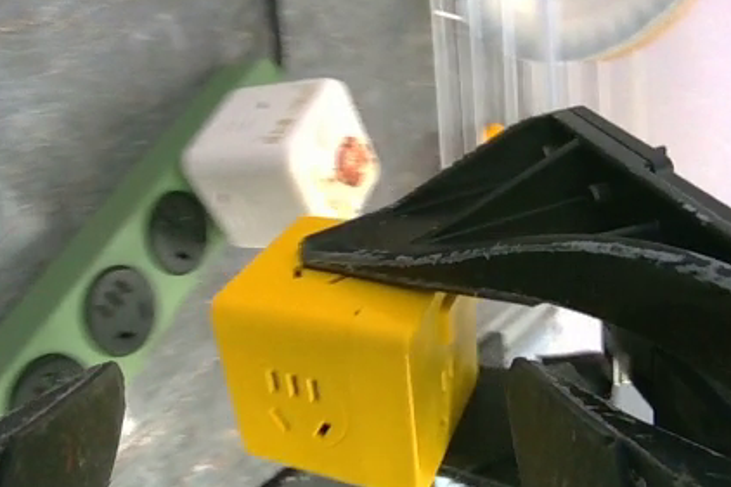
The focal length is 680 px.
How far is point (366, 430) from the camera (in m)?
0.183
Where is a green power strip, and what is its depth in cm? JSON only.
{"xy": [101, 314], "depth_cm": 26.3}
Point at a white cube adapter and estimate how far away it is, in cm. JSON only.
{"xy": [279, 158], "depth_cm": 26.3}
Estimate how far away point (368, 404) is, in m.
0.177
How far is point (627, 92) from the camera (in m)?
0.753
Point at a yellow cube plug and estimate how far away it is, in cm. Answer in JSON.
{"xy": [345, 380], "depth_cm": 17.6}
